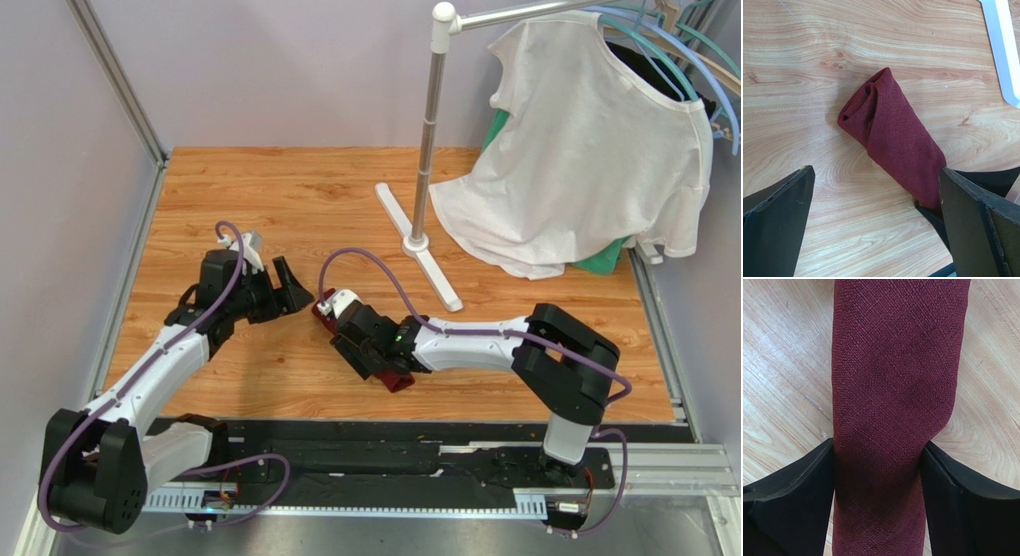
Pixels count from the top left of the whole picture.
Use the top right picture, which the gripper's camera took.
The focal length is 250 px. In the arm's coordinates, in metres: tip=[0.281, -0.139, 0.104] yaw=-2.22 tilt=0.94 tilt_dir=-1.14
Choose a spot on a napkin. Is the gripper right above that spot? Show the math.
Napkin: at (893, 136)
Spot straight below the gripper: (819, 153)
Error right in the picture ≈ 0.060 m
Error up in the picture ≈ 0.017 m
Picture right, in the arm's axes = (cos(yaw), sin(yaw)) = (cos(-2.22), sin(-2.22)) = (-0.605, -0.797)
Picture up, in the arm's axes = (-sin(yaw), cos(yaw)) = (0.797, -0.605)
Move = error right × picture right + error up × picture up = 0.060 × (-0.605, -0.797) + 0.017 × (0.797, -0.605) = (-0.023, -0.058) m
Target = tip + move = (0.281, -0.139) + (-0.023, -0.058) = (0.258, -0.197) m
Distance to move = √((-0.023)² + (-0.058)²) = 0.062 m
Lined up (within 0.02 m)? 0.062 ≥ 0.02, so no
